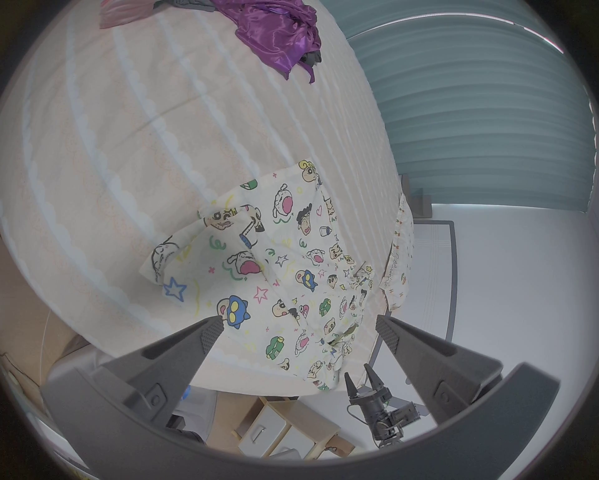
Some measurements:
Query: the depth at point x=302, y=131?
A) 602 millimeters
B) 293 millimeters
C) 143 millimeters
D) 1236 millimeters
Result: B)
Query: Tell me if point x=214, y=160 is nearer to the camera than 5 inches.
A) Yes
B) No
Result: B)
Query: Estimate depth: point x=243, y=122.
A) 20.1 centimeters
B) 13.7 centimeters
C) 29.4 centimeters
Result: A)
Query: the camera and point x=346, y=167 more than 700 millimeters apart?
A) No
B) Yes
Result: A)
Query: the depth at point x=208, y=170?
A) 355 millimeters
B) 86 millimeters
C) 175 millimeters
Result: C)
